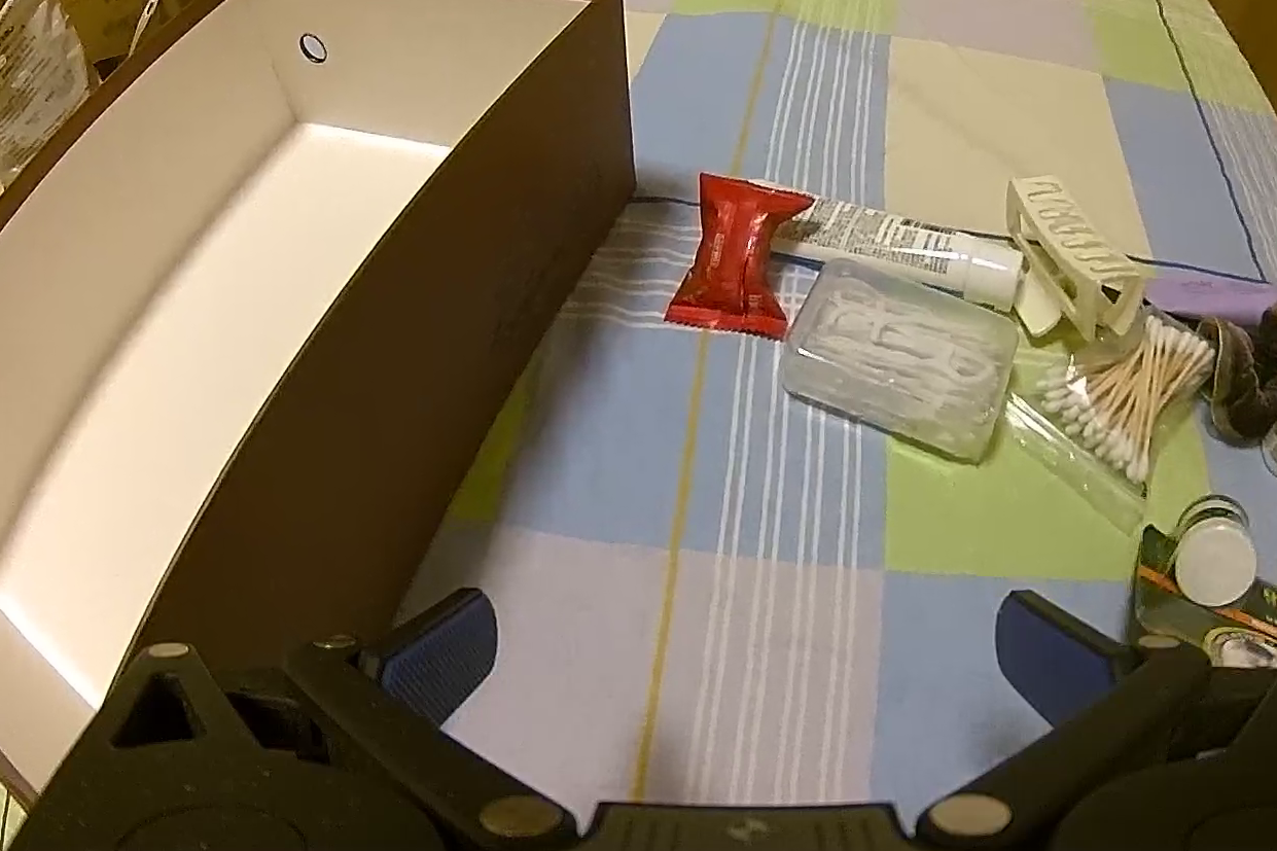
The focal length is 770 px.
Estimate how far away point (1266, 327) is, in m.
0.285
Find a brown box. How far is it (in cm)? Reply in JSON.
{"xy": [517, 247], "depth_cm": 26.5}
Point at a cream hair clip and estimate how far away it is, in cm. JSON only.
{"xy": [1071, 258], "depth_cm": 29.0}
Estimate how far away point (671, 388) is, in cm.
30.5
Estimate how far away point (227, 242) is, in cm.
34.3
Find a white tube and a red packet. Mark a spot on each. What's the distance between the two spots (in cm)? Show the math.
White tube: at (895, 236), depth ≈ 32.3 cm
Red packet: at (732, 258), depth ≈ 31.2 cm
Offset in the image plane ≈ 7.2 cm
Depth offset = 32.3 - 31.2 = 1.1 cm
Total distance = √(offset in the image plane² + depth offset²) = √(7.2² + 1.1²) = 7.3 cm
